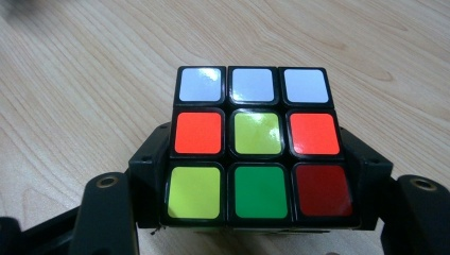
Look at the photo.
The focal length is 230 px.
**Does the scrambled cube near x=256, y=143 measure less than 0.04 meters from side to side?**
nope

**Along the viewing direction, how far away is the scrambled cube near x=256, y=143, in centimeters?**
Close to 7.3 centimeters.

